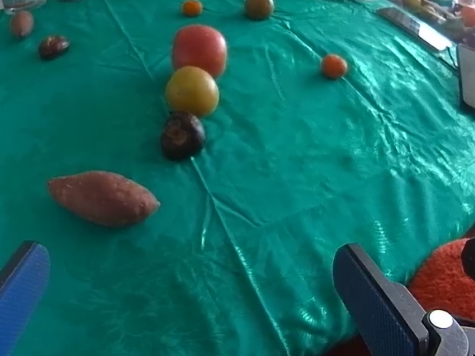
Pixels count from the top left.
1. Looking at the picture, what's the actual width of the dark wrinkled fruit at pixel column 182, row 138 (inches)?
Looks like 1.5 in.
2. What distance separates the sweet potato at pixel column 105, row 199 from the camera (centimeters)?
Roughly 24.0 cm.
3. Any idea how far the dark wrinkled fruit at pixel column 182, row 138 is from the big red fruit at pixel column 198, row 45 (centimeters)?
They're about 11.2 cm apart.
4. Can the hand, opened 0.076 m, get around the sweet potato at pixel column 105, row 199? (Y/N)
Y.
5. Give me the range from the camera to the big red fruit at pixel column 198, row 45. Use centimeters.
Around 35.0 cm.
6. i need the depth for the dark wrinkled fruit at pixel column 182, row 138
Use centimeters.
It's about 30.0 cm away.
